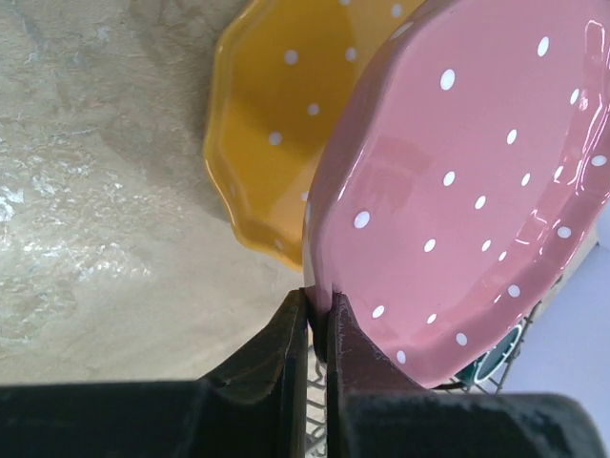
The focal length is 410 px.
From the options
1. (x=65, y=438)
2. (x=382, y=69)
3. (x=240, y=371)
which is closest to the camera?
(x=65, y=438)

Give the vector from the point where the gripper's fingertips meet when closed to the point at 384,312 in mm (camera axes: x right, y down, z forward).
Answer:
(28, 11, 28)

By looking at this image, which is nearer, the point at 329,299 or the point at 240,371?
the point at 240,371

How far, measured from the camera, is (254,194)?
0.772 ft

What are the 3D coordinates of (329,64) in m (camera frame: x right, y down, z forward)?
(0.013, -0.088, 0.219)

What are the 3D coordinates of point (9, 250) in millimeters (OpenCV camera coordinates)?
(-128, 9, 189)

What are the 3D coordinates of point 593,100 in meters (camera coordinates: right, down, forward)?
(0.127, -0.057, 0.169)

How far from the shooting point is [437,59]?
5.00 inches

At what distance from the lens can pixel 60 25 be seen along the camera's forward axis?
0.526 ft

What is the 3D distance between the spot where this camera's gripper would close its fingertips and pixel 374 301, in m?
0.031

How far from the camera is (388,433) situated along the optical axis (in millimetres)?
30

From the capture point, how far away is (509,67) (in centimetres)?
14.0

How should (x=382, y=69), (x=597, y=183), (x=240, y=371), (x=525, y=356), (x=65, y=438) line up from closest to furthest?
(x=65, y=438) → (x=240, y=371) → (x=382, y=69) → (x=597, y=183) → (x=525, y=356)

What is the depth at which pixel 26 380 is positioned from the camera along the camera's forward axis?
22.4 cm

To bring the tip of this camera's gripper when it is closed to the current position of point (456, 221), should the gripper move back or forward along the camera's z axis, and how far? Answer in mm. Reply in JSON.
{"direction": "forward", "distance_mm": 20}

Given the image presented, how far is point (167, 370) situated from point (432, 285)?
0.188 meters

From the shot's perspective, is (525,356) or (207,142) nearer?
(207,142)

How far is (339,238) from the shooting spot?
14.6cm

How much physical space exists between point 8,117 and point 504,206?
206mm

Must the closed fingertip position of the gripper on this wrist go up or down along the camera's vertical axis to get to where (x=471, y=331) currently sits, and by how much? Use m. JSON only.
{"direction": "down", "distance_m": 0.027}

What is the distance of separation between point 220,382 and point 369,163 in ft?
0.284

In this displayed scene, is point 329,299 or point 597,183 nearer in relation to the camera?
point 329,299

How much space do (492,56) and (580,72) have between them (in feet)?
0.183

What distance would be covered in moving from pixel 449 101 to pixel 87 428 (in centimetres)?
13.8

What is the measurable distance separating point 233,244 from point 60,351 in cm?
10.6

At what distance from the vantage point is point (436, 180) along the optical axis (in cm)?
15.3

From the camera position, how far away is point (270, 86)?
20.9cm
